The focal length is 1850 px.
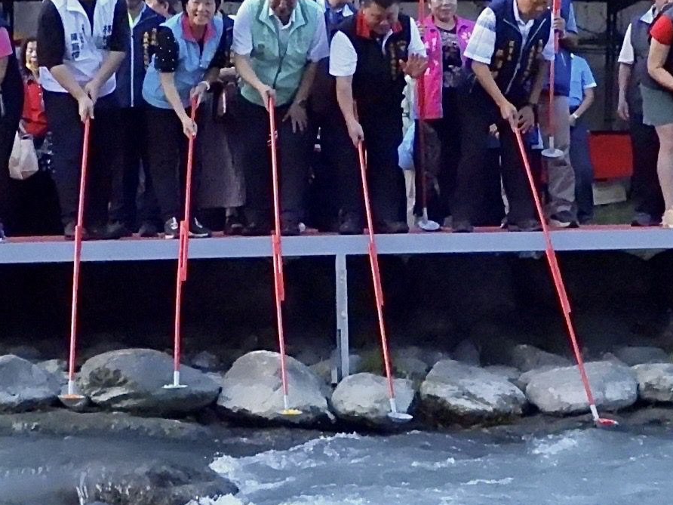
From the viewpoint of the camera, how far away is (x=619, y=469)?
29.2 feet

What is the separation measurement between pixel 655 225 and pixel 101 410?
3521 millimetres

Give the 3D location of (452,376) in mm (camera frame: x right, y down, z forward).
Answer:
(632, 674, 10096)

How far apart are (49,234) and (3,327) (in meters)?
0.62

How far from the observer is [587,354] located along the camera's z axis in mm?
11030

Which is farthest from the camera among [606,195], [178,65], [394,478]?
[606,195]

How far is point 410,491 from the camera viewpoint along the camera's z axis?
28.0 ft

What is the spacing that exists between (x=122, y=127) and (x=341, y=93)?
129 centimetres

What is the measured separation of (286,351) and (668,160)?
2505 millimetres

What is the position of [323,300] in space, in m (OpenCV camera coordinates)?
(-0.08, 0.30, 11.40)

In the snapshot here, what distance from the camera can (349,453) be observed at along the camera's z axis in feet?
30.5

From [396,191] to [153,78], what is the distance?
155 centimetres

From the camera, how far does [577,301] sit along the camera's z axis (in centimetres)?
1151

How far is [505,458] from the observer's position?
362 inches

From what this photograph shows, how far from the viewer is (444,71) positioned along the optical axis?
10793 mm

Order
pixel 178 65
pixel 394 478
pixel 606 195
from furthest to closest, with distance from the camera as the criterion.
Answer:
1. pixel 606 195
2. pixel 178 65
3. pixel 394 478

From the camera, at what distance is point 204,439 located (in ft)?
31.7

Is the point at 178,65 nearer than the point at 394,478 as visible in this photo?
No

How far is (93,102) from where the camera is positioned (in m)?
10.3

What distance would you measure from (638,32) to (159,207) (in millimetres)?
3139

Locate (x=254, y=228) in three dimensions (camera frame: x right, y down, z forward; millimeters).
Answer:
(-471, -140, 10668)

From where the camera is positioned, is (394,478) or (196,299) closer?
(394,478)
